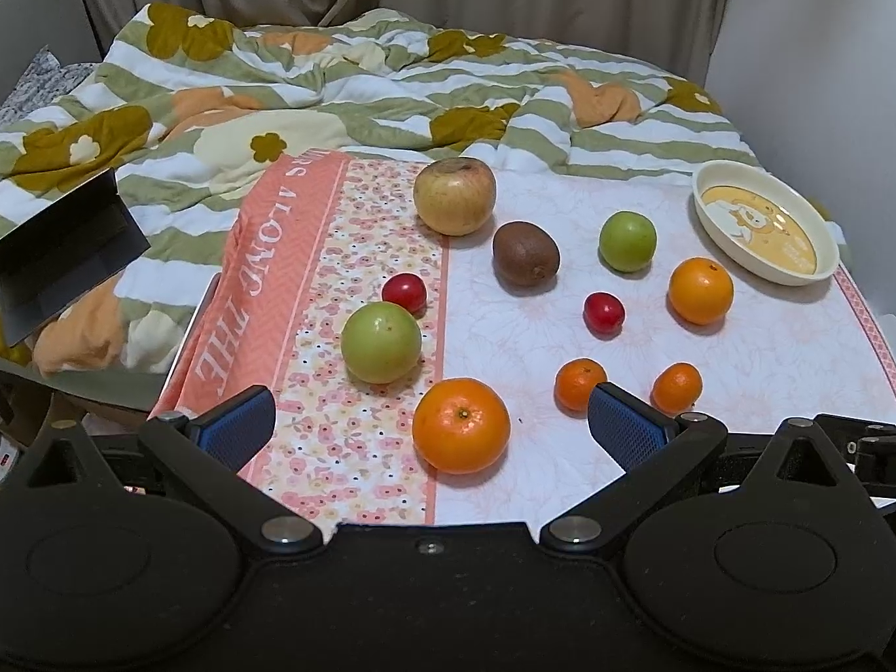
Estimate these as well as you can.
A gripper closing on the large orange at [463, 428] needs an opening of about 6 centimetres.
The estimated depth of the large orange at [463, 428] from the camera is 27 centimetres.
The image puts the striped blanket at [194, 104] at a depth of 89 centimetres.
The cream plate at [768, 228] lies at roughly 47 centimetres from the camera.
